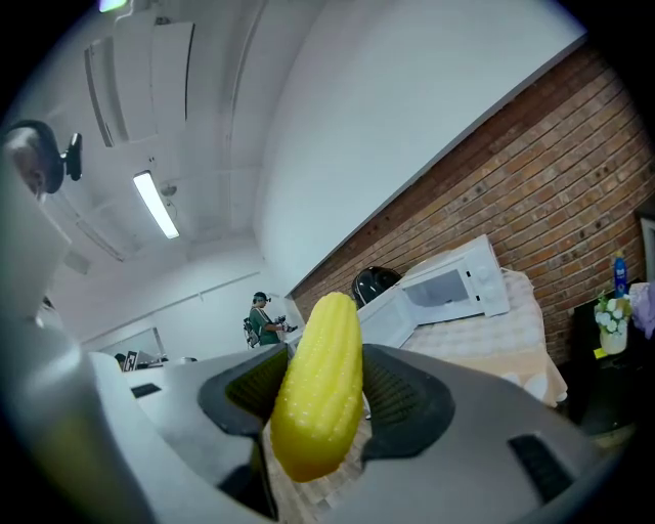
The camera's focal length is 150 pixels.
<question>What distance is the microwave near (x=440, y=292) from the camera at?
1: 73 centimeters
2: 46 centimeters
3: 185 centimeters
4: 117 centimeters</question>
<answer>1</answer>
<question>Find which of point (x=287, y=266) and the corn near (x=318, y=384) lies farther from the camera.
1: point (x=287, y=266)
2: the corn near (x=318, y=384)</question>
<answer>1</answer>
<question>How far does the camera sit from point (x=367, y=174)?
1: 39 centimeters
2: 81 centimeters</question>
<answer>2</answer>
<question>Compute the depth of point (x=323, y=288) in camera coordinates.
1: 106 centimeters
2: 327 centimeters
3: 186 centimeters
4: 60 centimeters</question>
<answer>3</answer>
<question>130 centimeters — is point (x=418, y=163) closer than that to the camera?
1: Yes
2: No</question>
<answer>1</answer>
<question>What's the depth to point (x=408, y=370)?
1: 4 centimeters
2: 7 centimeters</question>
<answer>2</answer>
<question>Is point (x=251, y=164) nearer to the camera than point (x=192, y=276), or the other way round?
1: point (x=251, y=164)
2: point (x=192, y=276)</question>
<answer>1</answer>
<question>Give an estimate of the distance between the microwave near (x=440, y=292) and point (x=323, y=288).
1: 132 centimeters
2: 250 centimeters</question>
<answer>1</answer>
